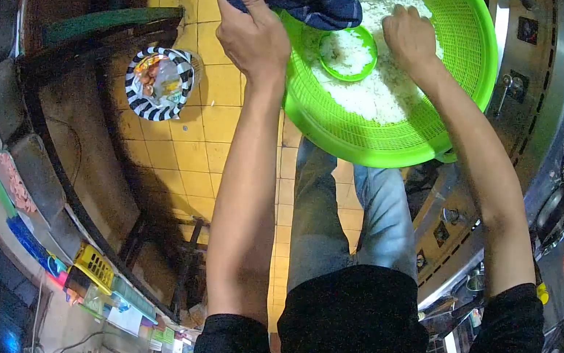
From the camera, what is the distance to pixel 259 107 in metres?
0.226

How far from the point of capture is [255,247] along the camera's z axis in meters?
0.225

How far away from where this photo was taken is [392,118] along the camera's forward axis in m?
0.381

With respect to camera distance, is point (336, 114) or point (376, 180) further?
point (376, 180)

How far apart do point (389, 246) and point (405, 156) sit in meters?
0.260

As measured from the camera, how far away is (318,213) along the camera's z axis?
62.1cm

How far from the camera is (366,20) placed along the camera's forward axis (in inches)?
13.36

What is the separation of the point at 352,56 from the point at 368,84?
0.062 metres

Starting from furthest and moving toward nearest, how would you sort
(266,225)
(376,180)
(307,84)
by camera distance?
(376,180) → (307,84) → (266,225)

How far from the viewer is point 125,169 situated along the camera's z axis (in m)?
1.143

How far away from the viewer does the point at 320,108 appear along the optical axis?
366mm

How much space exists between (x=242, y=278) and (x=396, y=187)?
0.527 m

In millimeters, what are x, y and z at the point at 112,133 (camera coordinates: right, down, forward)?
(-987, -253, 1006)

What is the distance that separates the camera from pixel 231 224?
0.224 meters

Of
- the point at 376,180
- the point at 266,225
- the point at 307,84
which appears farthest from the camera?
the point at 376,180

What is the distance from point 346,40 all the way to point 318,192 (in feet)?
1.417

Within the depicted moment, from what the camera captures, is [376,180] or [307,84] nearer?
[307,84]

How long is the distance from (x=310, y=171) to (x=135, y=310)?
83.5 cm

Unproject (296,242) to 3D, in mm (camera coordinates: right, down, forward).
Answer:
(39, 179, 587)

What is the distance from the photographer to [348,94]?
0.404 meters

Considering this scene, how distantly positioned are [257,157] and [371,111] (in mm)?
278

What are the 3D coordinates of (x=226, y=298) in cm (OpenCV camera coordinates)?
(-6.1, 12.9, 20.9)
